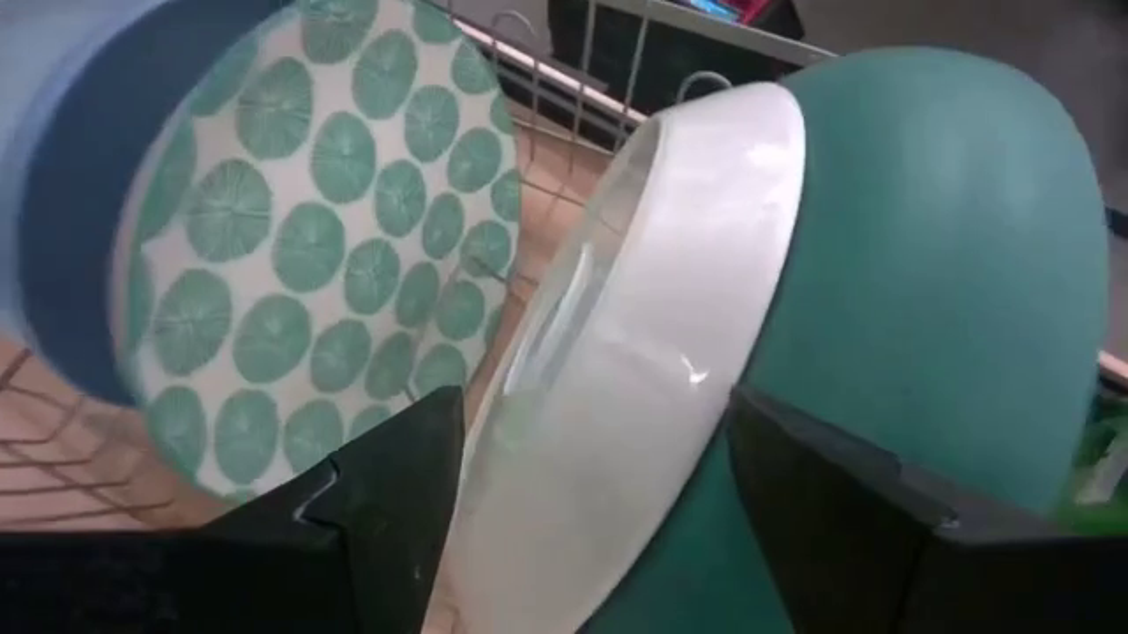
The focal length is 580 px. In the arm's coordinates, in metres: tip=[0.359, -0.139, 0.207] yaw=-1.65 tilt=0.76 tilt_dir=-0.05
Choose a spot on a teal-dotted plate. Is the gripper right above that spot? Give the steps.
Teal-dotted plate: pixel (319, 236)
Going straight down, the gripper lands at: (618, 414)
Error right in the image ≈ -0.104 m
Error up in the image ≈ 0.084 m
Image right, in the arm's axes = (cos(yaw), sin(yaw)) = (cos(-1.65), sin(-1.65)) = (-0.079, -0.997)
Image up, in the arm's axes = (-sin(yaw), cos(yaw)) = (0.997, -0.079)
Move = error right * image right + error up * image up = -0.104 * (-0.079, -0.997) + 0.084 * (0.997, -0.079) = (0.092, 0.097) m
Target = tip + move = (0.359, -0.139) + (0.092, 0.097) = (0.451, -0.042) m
Distance to move = sqrt(0.092^2 + 0.097^2) = 0.134 m
Lined up (within 0.02 m)? 0.134 >= 0.02, so no
